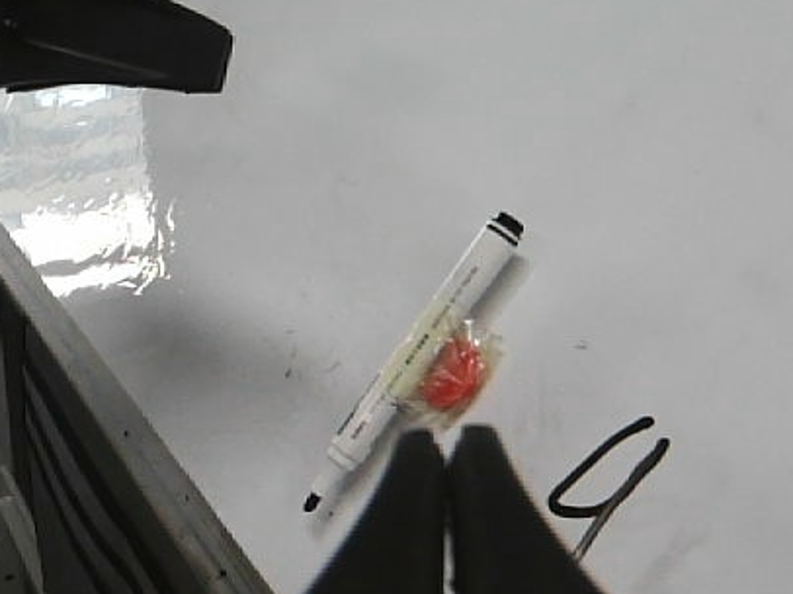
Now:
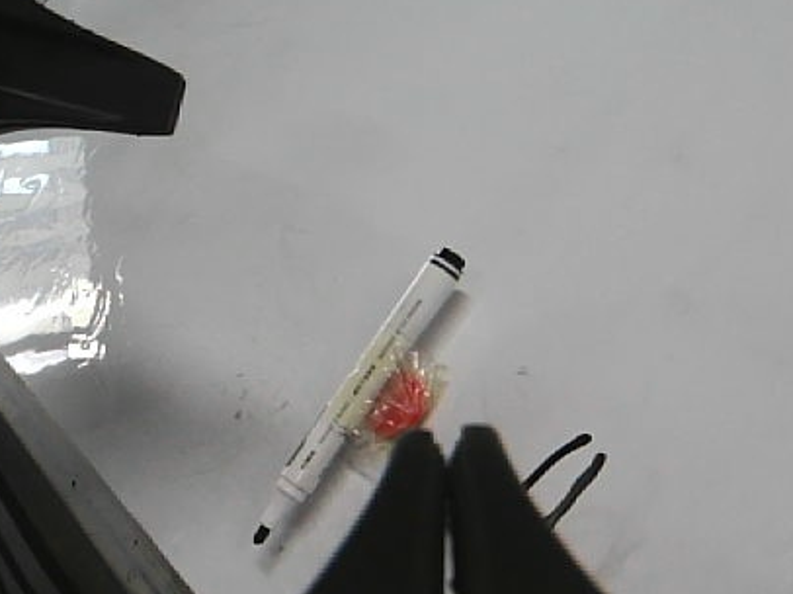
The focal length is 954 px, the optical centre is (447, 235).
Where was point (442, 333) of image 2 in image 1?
[499, 299]
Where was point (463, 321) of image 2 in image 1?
[522, 288]
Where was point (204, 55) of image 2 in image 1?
out of view
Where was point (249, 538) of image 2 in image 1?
[299, 505]
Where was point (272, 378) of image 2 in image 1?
[323, 336]
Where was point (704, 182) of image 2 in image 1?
[784, 150]
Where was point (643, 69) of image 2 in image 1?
[721, 20]
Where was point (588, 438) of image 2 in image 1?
[651, 421]
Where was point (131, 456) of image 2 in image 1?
[183, 408]
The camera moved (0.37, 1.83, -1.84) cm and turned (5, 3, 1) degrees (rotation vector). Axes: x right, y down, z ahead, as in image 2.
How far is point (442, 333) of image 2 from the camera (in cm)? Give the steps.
In image 1: (499, 299)
Lens distortion: small
Corrected for the turn = (499, 299) rotated by (-5, -3, -1) degrees = (451, 383)
Parallax in y = 383 - 333 = 50 px
Pixels from centre = 383 - 235 = 148 px
Depth = (focal length · move down - pixels from centre · move ahead) / parallax = (954 · 1.83 - 148 · (-1.84)) / 50 = (1745.82 - (-272.32)) / 50 = 2018.14 / 50 = 40.4 cm
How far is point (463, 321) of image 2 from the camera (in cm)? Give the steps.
In image 1: (522, 288)
Lens distortion: small
Corrected for the turn = (522, 288) rotated by (-5, -3, -1) degrees = (474, 371)
Parallax in y = 371 - 321 = 50 px
Pixels from centre = 371 - 235 = 136 px
Depth = (focal length · move down - pixels from centre · move ahead) / parallax = (954 · 1.83 - 136 · (-1.84)) / 50 = (1745.82 - (-250.24)) / 50 = 1996.06 / 50 = 39.9 cm
